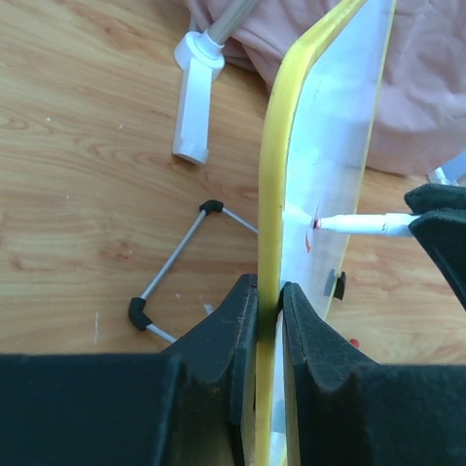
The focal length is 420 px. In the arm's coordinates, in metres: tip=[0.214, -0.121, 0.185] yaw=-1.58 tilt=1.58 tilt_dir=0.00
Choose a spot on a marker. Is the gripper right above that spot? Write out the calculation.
Marker: at (357, 224)
Going straight down, the gripper lands at: (270, 289)
Error right in the picture: about 0.033 m
Error up in the picture: about 0.036 m
Picture right, in the arm's axes = (cos(yaw), sin(yaw)) = (cos(-1.58), sin(-1.58)) = (-0.009, -1.000)
Picture up, in the arm's axes = (-sin(yaw), cos(yaw)) = (1.000, -0.009)
Move = error right * picture right + error up * picture up = 0.033 * (-0.009, -1.000) + 0.036 * (1.000, -0.009) = (0.036, -0.033) m
New position = tip + move = (0.214, -0.121) + (0.036, -0.033) = (0.250, -0.154) m
Length of the move = sqrt(0.036^2 + (-0.033)^2) = 0.049 m
Lined up (within 0.02 m)? 0.049 >= 0.02, so no
